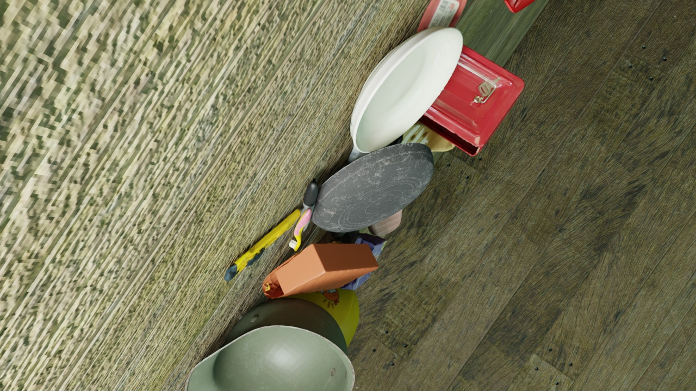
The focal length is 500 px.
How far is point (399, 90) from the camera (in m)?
0.589
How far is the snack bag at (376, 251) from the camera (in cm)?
95.7
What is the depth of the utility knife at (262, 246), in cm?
59.5
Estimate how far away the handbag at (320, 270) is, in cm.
77.6
